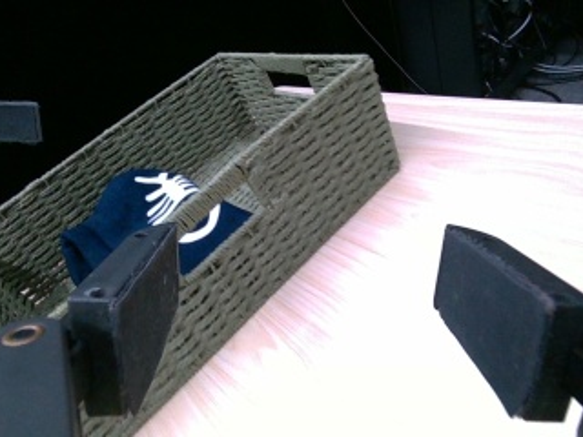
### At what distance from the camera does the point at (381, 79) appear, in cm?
Its depth is about 147.5 cm.

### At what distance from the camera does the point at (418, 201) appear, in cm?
Its depth is about 36.1 cm.

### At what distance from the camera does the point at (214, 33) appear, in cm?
Its depth is about 119.3 cm.

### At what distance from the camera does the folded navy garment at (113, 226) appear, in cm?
Its depth is about 41.0 cm.

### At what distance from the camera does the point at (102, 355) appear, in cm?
Its depth is about 6.5 cm.

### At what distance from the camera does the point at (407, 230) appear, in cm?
Its depth is about 34.1 cm.

